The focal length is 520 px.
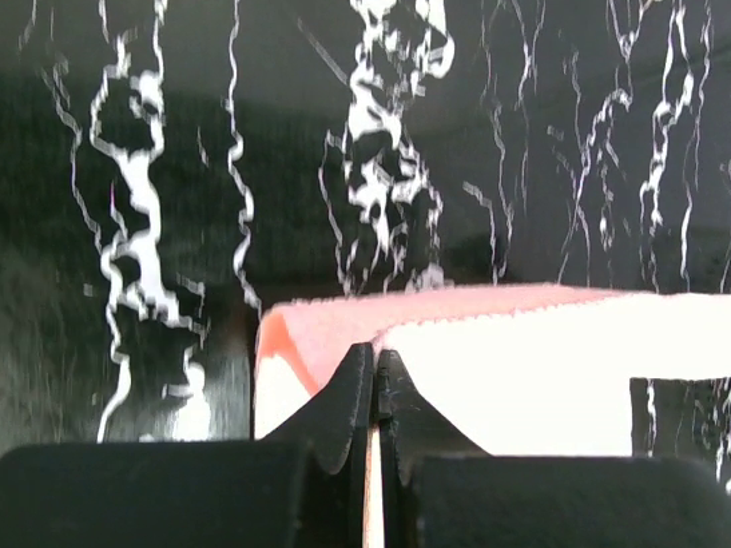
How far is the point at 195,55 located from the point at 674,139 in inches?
12.41

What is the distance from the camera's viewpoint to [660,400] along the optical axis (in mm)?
358

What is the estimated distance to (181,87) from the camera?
19.7cm

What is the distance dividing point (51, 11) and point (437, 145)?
0.160m

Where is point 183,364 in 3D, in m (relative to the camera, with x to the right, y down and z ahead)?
(-0.070, 0.035, 0.201)

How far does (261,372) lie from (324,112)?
0.112m

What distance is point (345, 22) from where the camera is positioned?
22.9 centimetres

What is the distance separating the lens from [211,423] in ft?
0.678

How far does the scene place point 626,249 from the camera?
33.1 centimetres

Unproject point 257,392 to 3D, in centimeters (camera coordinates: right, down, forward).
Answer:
(-4.4, 4.8, 21.2)

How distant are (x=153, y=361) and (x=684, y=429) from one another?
1.238 ft

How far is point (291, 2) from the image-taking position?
0.217 m

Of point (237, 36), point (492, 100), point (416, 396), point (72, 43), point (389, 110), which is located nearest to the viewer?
point (416, 396)

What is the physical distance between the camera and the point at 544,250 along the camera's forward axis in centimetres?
29.4

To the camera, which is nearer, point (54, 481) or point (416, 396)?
point (54, 481)

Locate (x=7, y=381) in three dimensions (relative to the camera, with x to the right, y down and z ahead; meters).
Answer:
(-0.119, 0.036, 0.174)

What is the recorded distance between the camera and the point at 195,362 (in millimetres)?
203

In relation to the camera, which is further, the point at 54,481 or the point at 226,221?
the point at 226,221

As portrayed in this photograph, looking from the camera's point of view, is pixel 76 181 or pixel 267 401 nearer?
pixel 76 181

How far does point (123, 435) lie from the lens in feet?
0.627

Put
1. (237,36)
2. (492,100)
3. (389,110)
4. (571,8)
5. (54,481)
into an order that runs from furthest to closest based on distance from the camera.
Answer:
(571,8), (492,100), (389,110), (237,36), (54,481)

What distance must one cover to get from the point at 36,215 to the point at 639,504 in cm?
19.6

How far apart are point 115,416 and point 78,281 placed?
0.050 m
